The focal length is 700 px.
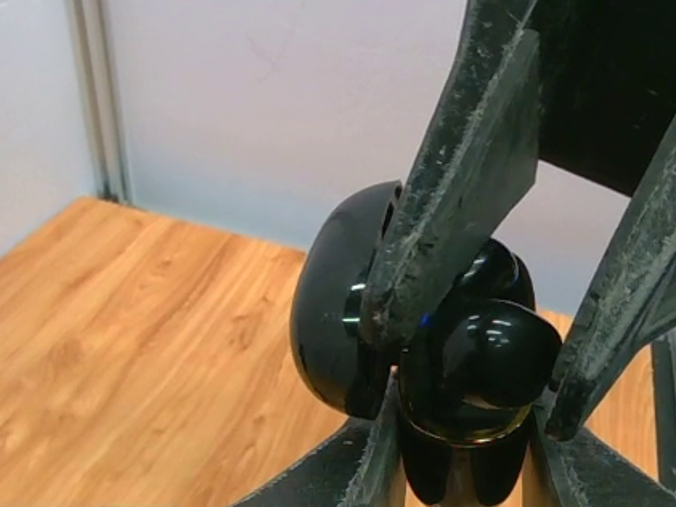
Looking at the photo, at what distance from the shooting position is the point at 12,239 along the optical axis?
824mm

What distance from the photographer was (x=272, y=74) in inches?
32.05

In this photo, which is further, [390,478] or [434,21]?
[434,21]

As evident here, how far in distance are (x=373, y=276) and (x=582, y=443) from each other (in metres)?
0.04

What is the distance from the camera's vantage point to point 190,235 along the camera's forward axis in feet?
2.85

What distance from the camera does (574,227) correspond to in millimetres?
781

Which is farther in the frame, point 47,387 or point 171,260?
point 171,260

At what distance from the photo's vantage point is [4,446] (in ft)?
1.99

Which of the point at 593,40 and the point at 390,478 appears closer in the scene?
the point at 390,478

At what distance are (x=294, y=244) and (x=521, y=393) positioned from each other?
0.83 metres

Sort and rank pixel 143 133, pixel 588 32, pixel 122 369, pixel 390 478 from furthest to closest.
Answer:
pixel 143 133 > pixel 122 369 > pixel 588 32 > pixel 390 478

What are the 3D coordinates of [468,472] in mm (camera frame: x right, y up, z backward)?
(21, -36, -109)

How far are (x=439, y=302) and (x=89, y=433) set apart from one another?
0.57m

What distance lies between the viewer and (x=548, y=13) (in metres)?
0.10

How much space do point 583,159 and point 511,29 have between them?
61 millimetres

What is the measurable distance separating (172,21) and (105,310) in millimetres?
323

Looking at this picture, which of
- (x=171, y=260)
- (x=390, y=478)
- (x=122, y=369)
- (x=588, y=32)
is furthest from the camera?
(x=171, y=260)

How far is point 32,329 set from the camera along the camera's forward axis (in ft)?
2.36

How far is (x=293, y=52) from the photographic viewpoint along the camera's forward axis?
79.1cm

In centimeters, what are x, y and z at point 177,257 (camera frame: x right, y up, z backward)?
(-17.4, -0.6, -82.6)

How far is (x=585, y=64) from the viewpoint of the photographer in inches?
5.36

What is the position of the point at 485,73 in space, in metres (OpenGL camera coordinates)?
(0.021, 0.025, -0.097)

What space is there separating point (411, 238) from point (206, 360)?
0.62m
